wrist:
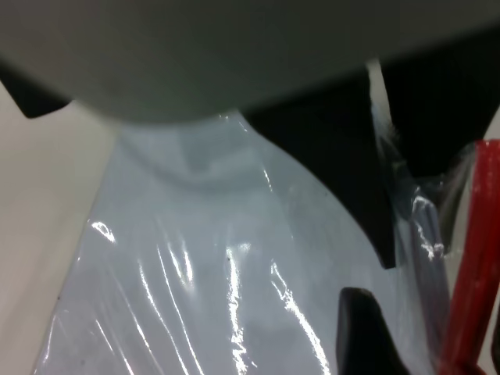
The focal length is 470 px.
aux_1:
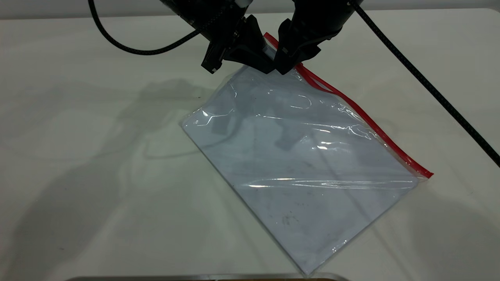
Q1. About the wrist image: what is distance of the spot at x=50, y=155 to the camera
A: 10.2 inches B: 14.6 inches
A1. A

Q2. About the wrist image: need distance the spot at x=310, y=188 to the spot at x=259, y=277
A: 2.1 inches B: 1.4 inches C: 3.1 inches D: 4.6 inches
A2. A

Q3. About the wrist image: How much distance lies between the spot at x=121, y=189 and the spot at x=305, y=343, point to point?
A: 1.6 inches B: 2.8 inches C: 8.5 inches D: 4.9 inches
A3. D

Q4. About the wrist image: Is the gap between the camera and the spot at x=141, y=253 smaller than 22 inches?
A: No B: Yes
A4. B

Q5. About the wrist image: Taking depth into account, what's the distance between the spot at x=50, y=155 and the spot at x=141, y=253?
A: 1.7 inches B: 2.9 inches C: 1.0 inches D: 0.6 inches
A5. B

